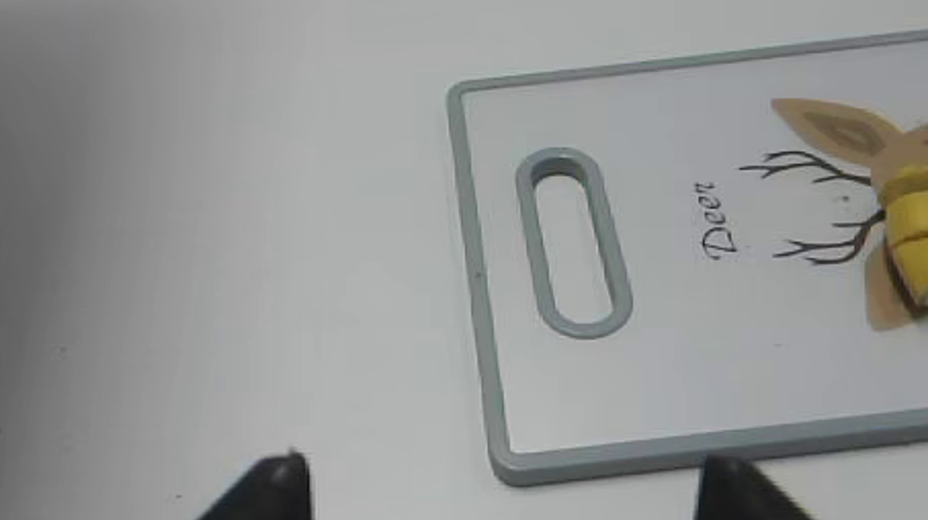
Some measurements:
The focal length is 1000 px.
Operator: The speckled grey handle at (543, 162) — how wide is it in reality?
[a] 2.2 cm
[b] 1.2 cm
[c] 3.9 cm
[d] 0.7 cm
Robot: [c]
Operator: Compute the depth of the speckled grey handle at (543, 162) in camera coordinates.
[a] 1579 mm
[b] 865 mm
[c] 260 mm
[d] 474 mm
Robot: [d]
